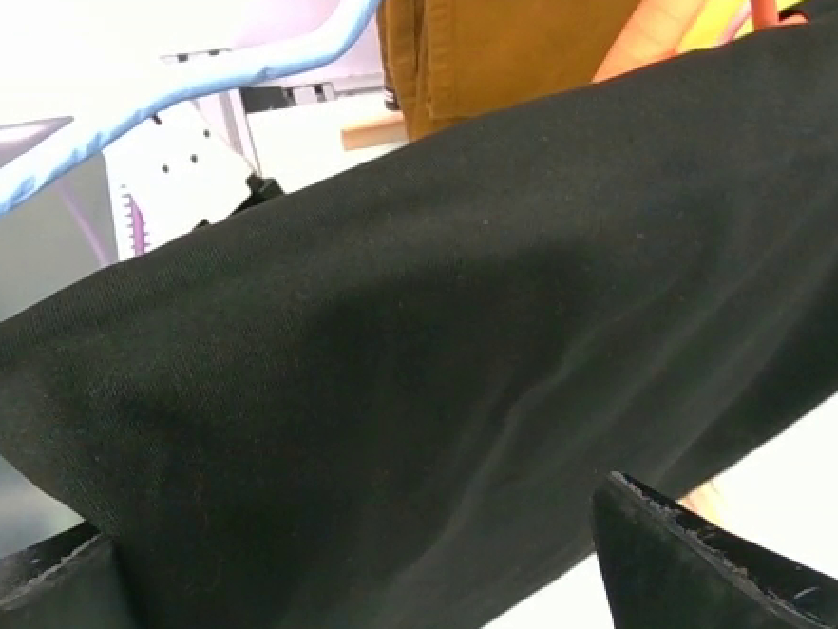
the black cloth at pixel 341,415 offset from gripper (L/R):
left 1 cm
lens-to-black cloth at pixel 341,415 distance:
13 cm
